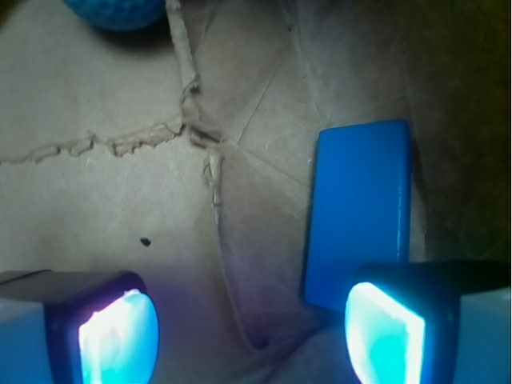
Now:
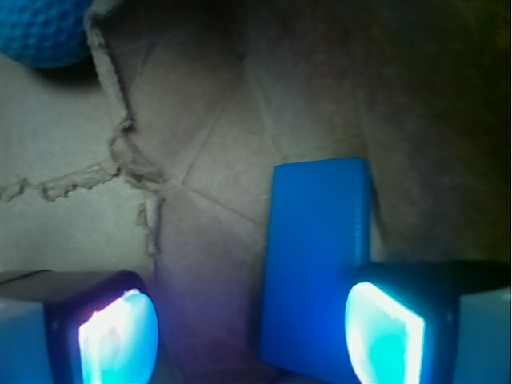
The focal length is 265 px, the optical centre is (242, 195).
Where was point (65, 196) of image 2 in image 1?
[132, 152]
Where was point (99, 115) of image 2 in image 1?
[161, 79]
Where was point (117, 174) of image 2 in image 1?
[180, 133]
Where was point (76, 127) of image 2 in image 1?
[140, 89]
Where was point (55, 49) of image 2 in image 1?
[130, 11]
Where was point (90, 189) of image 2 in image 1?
[154, 146]
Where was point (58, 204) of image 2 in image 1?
[125, 159]
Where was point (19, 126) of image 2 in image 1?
[87, 85]
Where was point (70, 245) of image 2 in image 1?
[137, 197]
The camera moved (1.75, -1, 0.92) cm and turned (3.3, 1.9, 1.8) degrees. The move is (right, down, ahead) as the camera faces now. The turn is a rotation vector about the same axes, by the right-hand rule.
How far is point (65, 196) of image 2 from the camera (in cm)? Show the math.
Match in image 1: (132, 152)
Lens distortion: too large to triangulate
Depth: about 9.4 cm
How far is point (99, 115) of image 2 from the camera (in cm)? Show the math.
Match in image 1: (161, 79)
Lens distortion: small
Corrected for the turn = (161, 79) rotated by (-3.3, -1.9, -1.8) degrees = (150, 98)
Disparity in x = 150 - 99 = 51 px
Pixels from centre = 150 - 242 = -92 px
Depth = (focal length * move right - pixels from centre * move ahead) / disparity = (265 * 1.75 - (-92) * 0.92) / 51 = (463.75 - (-84.64)) / 51 = 548.39 / 51 = 10.8 cm
